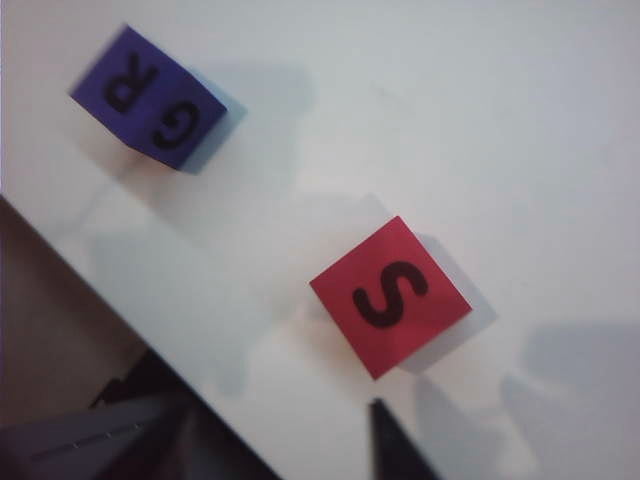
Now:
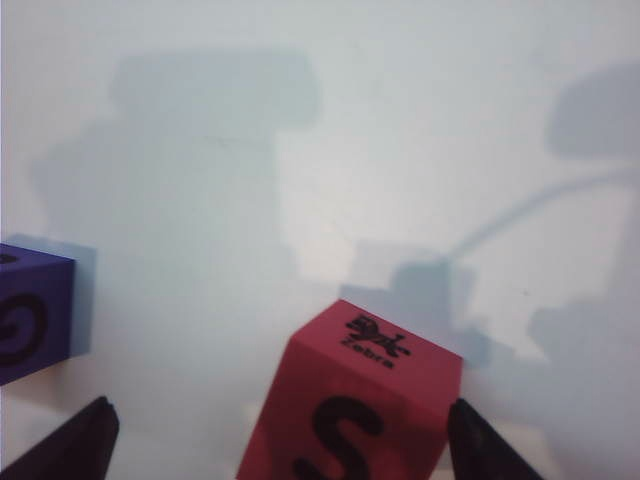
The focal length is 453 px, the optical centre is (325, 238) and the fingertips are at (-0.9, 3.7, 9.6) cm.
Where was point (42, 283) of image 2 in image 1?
[204, 106]
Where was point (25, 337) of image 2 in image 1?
[176, 134]
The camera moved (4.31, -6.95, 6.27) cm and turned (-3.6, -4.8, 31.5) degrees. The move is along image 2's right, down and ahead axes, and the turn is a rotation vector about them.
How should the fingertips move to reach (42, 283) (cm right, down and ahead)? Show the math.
Same point in image 1: (204, 106)
Lens distortion: small
Corrected for the turn = (204, 106) rotated by (3.6, 4.8, -31.5) degrees = (183, 152)
Shift in x = 183 - 42 = 141 px
Pixels from centre = 183 - 325 = -142 px
Depth = (focal length × move right - pixels from centre × move ahead) / shift = (453 × 4.31 - (-142) × 6.27) / 141 = (1952.43 - (-890.34)) / 141 = 2842.77 / 141 = 20.2 cm
Right of the camera = (x - centre x) × depth / focal length = (42 - 325) × 20.2 / 453 = -12.6 cm
Down from the camera = (y - centre y) × depth / focal length = (283 - 238) × 20.2 / 453 = 2.0 cm
Offset = (right, down, depth) - fingertips = (-12.6, 2.0, 20.2) - (-0.9, 3.7, 9.6) = (-11.7, -1.7, 10.6) cm
Between the fingers? no
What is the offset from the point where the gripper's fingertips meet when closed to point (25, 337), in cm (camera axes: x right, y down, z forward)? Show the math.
Same point in image 1: (176, 134)
Lens distortion: small
Corrected for the turn = (176, 134) rotated by (3.6, 4.8, -31.5) degrees = (175, 191)
Shift in x = 175 - 25 = 150 px
Pixels from centre = 175 - 325 = -150 px
Depth = (focal length × move right - pixels from centre × move ahead) / shift = (453 × 4.31 - (-150) × 6.27) / 150 = (1952.43 - (-940.5)) / 150 = 2892.93 / 150 = 19.3 cm
Right of the camera = (x - centre x) × depth / focal length = (25 - 325) × 19.3 / 453 = -12.8 cm
Down from the camera = (y - centre y) × depth / focal length = (337 - 238) × 19.3 / 453 = 4.2 cm
Offset = (right, down, depth) - fingertips = (-12.8, 4.2, 19.3) - (-0.9, 3.7, 9.6) = (-11.9, 0.5, 9.7) cm
Between the fingers? no
